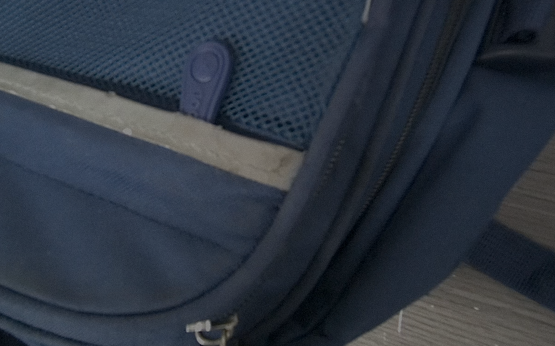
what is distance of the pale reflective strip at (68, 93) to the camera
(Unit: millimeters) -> approx. 82 millimeters
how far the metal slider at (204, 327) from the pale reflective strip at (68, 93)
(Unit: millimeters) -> approx. 73 millimeters
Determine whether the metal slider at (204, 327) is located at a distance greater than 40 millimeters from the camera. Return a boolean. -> true
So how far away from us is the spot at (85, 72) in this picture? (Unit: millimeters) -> approx. 83 millimeters
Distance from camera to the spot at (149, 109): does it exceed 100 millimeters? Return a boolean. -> false
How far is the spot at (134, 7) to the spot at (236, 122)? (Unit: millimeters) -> approx. 44 millimeters
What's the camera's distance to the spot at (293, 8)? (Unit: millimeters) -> approx. 74 millimeters
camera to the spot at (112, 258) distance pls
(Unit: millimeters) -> approx. 84 millimeters
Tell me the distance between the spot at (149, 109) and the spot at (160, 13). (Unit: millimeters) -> approx. 25 millimeters
